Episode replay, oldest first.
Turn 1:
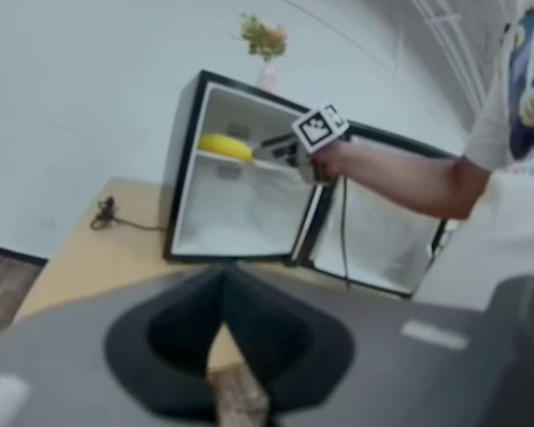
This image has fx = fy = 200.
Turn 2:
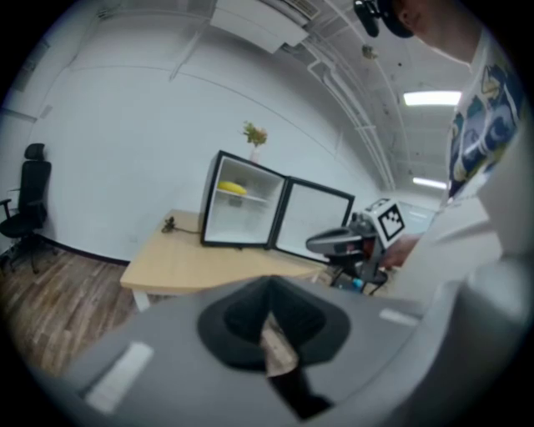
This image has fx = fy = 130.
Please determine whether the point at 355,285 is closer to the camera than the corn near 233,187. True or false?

false

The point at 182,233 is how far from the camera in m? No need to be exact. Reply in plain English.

The estimated depth of the point at 182,233 from the camera is 0.66 m.

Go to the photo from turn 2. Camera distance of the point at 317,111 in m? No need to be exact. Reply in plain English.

The camera depth at the point at 317,111 is 1.67 m.

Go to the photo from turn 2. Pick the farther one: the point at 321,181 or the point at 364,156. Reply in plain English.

Of the point at 321,181 and the point at 364,156, the camera is farther from the point at 364,156.

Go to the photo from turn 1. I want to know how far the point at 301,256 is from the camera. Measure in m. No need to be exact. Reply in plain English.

The camera depth at the point at 301,256 is 0.65 m.

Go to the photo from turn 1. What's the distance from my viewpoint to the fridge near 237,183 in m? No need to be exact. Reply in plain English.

In camera coordinates, the fridge near 237,183 has a depth of 0.72 m.

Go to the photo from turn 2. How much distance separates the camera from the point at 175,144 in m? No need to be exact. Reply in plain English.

The camera depth at the point at 175,144 is 0.93 m.

